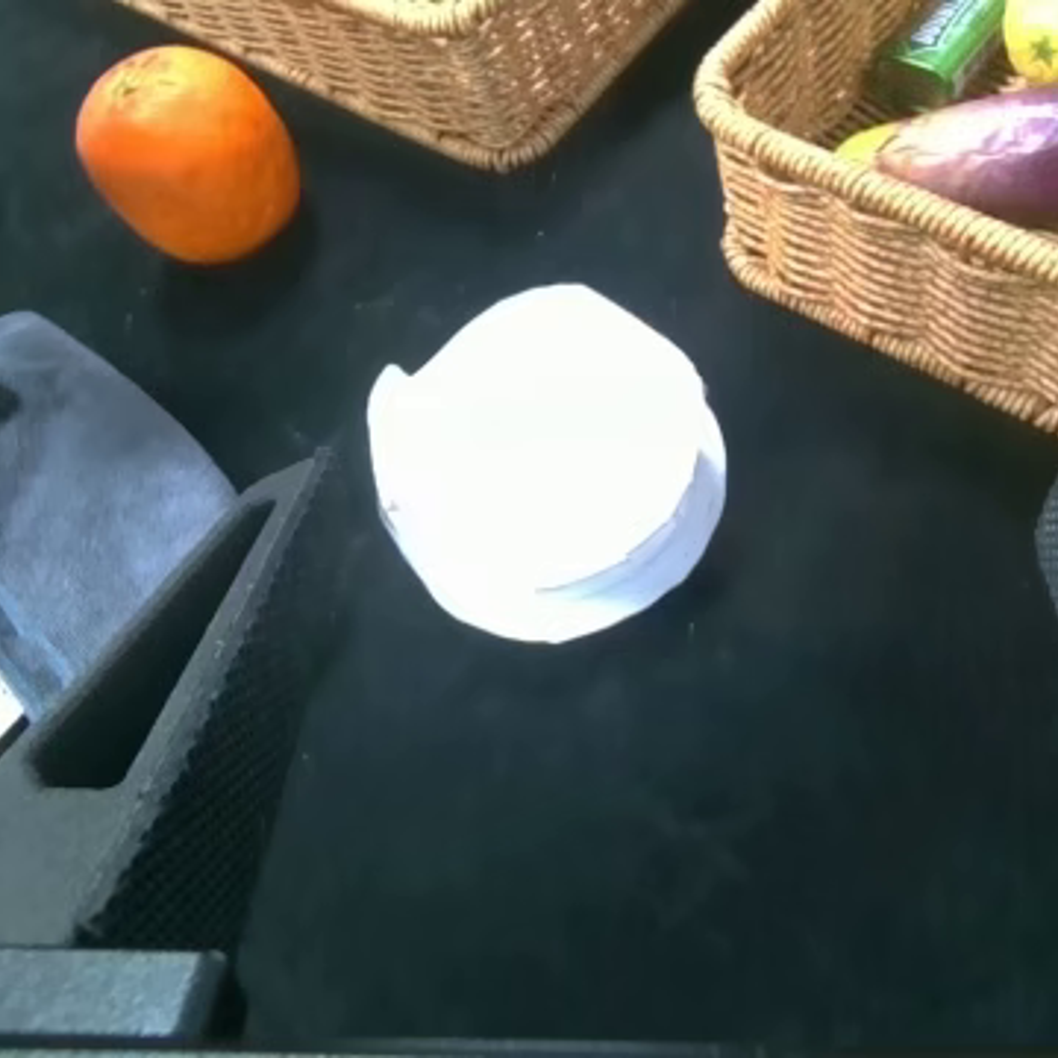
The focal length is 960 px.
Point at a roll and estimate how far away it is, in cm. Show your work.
Pixel: (542, 456)
Edges: (393, 545), (703, 390)
Span in pixels = √((703 − 393)² + (545 − 390)²) = 347 px
Real span ≈ 9.9 cm
Depth = focal length × real span / span in pixels = 960 × 9.9 / 347 = 27.4 cm
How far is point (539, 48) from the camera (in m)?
0.346
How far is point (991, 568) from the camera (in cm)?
26.4
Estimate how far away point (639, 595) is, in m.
0.278
